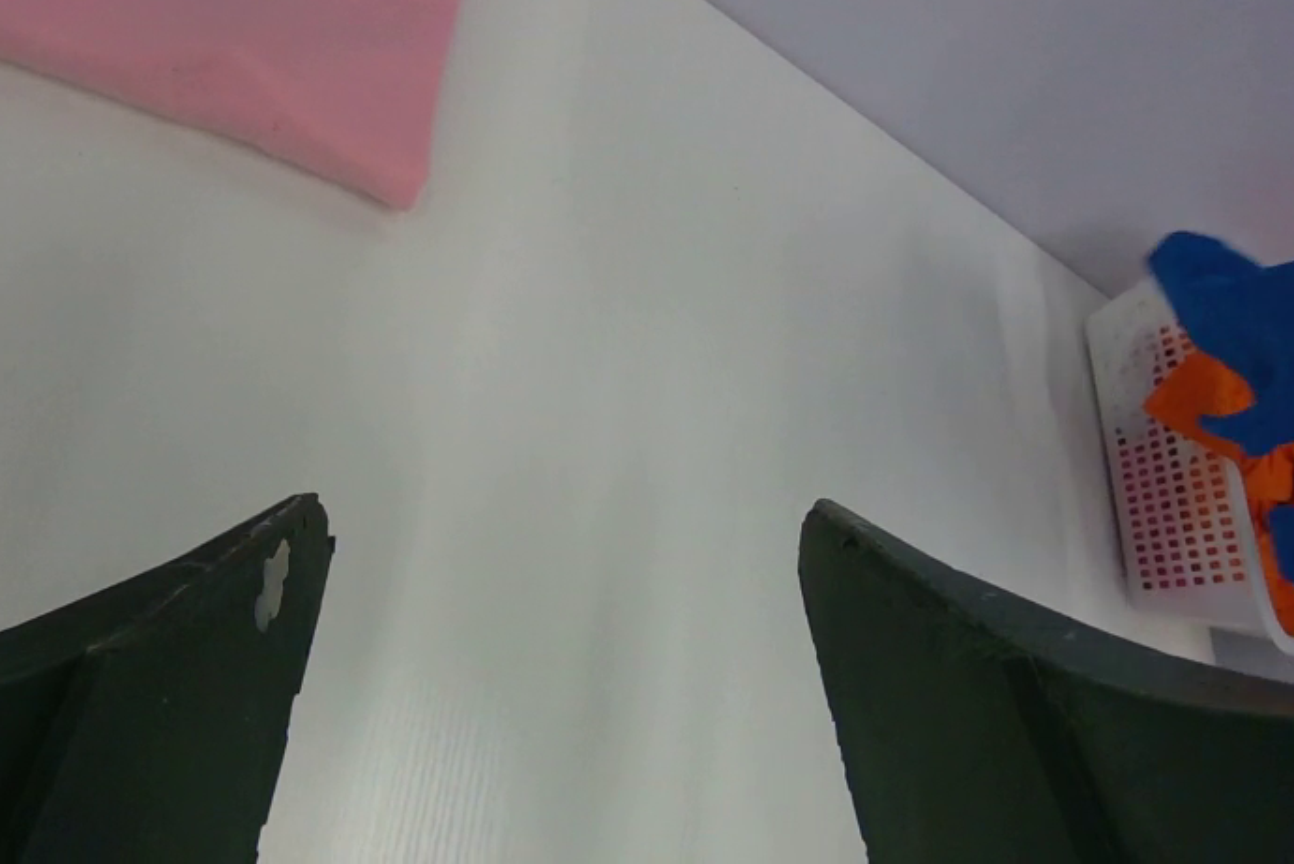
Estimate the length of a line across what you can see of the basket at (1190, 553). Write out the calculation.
Physical span ≈ 29.4 cm
Opposite edges: (1093, 315), (1228, 628)
Span in pixels = √((1228 - 1093)² + (628 - 315)²) = 341 px
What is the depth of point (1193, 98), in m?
0.601
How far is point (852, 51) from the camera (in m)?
0.608
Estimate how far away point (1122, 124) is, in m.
0.630
